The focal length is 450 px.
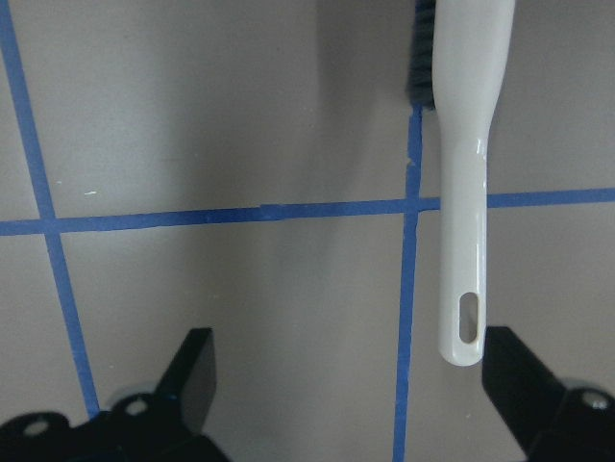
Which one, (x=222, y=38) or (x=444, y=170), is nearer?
(x=444, y=170)

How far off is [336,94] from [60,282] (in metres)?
0.224

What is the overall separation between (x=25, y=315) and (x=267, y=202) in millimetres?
188

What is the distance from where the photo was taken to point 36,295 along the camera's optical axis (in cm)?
30.8

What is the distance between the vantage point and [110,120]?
273 millimetres

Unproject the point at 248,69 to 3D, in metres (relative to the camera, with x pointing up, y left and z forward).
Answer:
(0.096, 0.040, 0.269)

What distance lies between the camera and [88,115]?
10.70 inches

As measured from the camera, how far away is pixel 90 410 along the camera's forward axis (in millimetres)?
343

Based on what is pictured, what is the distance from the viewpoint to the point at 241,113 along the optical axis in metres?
0.277

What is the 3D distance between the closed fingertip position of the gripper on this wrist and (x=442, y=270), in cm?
10.5

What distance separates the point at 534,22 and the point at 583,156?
0.311 feet

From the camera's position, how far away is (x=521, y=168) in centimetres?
30.1

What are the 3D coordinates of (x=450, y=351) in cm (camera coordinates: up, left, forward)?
(-6.6, -7.3, 24.2)

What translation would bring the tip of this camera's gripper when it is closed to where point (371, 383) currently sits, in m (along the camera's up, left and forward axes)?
(-0.082, -0.032, 0.193)

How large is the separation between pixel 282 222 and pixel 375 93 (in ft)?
0.335

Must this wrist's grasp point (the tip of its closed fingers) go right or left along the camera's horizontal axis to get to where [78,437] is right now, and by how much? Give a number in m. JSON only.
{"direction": "left", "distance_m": 0.063}

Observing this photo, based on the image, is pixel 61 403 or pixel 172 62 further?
pixel 61 403

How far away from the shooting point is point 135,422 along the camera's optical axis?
0.310 ft

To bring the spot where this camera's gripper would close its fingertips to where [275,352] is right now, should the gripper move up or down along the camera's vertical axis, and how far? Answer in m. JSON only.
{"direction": "down", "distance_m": 0.053}

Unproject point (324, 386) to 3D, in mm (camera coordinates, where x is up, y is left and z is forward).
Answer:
(-122, -7, 350)

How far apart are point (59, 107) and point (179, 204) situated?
0.295 ft

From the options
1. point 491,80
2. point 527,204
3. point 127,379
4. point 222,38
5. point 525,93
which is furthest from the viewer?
point 127,379

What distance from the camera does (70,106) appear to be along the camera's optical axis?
10.59 inches

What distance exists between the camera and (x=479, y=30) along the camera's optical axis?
21.8 centimetres

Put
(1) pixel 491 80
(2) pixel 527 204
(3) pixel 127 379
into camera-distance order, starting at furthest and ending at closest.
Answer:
(3) pixel 127 379, (2) pixel 527 204, (1) pixel 491 80

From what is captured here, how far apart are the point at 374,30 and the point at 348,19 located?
17 mm
